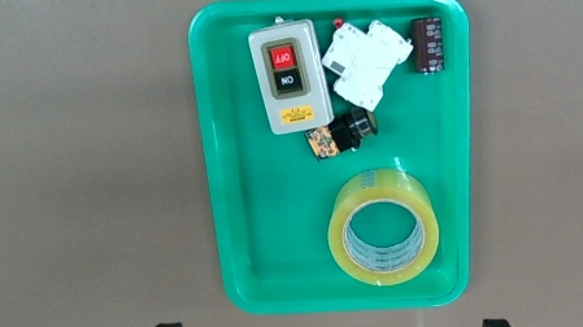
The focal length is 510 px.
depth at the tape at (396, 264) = 52.5 cm
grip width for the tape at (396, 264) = 10.8 cm
